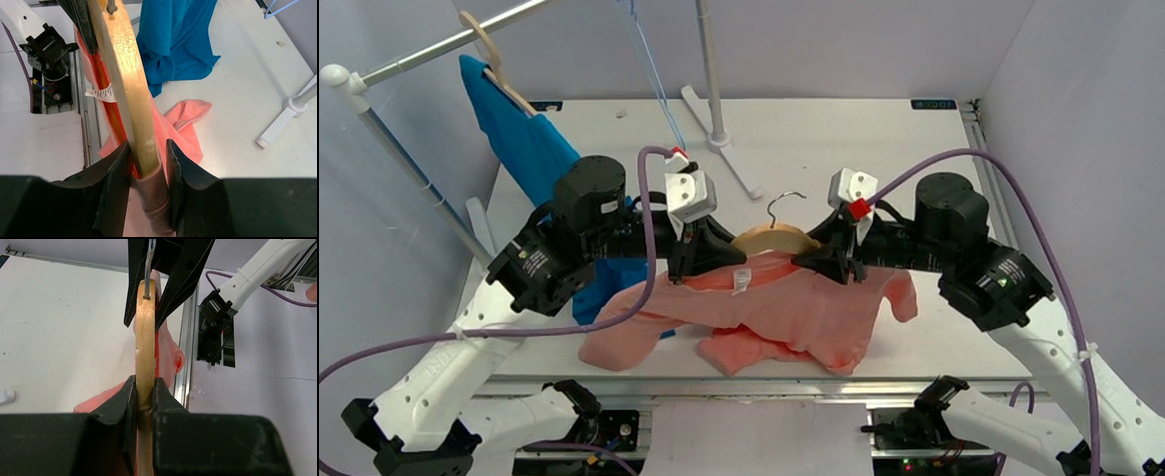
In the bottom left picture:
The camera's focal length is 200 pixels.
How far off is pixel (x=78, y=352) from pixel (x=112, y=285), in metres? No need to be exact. 0.28
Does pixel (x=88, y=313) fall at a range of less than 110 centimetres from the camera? yes
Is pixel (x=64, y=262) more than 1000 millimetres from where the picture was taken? no
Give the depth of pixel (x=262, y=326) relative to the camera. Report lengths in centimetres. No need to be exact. 64
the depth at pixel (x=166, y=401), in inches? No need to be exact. 4
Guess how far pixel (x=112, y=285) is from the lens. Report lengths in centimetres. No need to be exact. 68
